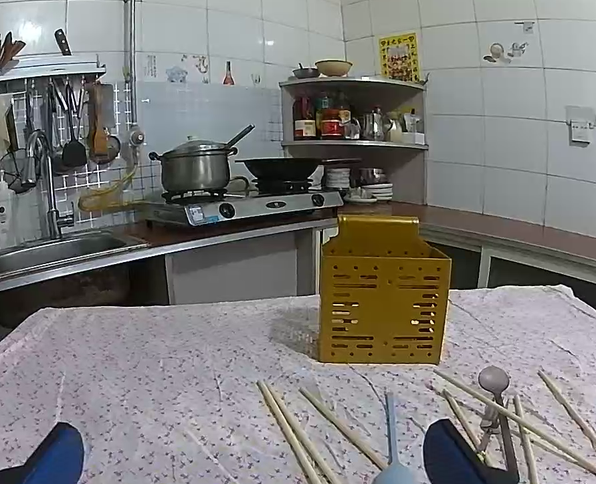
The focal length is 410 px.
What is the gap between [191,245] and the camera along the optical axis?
3.794 feet

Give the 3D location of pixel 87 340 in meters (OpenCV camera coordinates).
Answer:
(-0.292, 0.131, 0.512)

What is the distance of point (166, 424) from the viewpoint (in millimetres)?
339

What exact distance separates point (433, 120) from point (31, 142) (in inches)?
71.88

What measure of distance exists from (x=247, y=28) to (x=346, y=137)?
0.742 meters

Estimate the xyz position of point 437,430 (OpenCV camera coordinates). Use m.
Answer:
(0.039, 0.049, 0.099)

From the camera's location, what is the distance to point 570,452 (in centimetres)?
28.4

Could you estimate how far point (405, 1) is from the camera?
1991mm

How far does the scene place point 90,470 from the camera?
269 millimetres

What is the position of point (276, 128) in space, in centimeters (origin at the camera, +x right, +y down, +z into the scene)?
(-10.0, -58.8, 208.6)

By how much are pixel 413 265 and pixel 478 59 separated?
71.07 inches

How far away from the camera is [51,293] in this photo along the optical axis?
3.141ft

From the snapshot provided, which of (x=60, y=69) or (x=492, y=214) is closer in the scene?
(x=60, y=69)

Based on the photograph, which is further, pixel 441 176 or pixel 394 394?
pixel 441 176

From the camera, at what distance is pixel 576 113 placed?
4.840 feet

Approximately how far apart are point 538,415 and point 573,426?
4.3cm

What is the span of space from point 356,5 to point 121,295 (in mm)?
2147

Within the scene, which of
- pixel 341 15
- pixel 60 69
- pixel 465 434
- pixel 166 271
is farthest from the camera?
pixel 341 15

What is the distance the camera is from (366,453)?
0.314 metres

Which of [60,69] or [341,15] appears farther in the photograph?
[341,15]

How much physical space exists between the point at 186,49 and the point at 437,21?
1274 millimetres

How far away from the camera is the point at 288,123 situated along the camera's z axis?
83.35 inches

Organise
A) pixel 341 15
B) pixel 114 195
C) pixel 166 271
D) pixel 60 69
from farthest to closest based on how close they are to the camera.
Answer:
1. pixel 341 15
2. pixel 114 195
3. pixel 60 69
4. pixel 166 271
